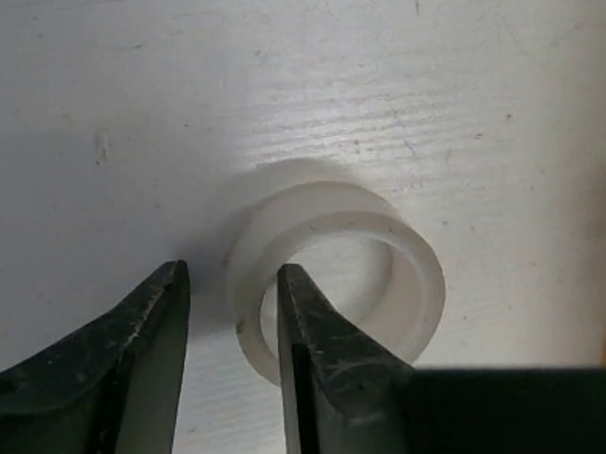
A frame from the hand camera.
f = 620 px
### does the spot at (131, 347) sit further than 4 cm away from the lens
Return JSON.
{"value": true}

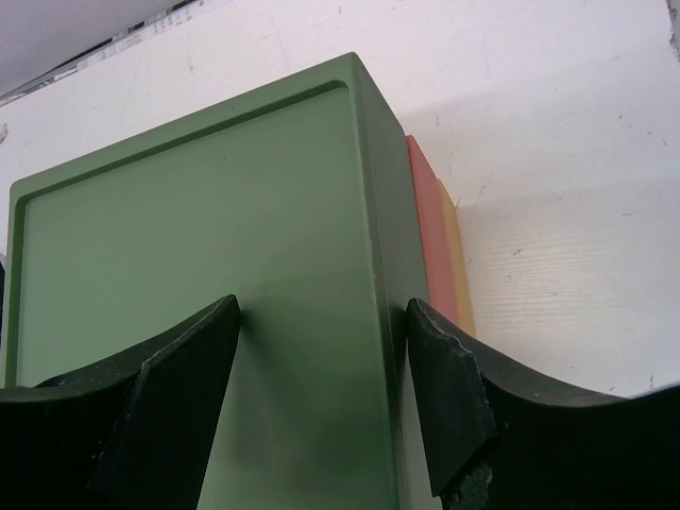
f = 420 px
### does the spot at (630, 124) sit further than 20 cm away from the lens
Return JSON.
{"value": true}

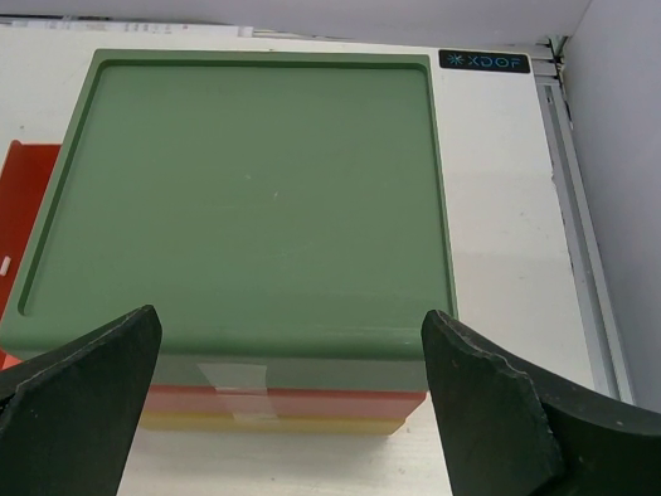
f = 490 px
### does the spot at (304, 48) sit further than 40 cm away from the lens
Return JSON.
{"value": true}

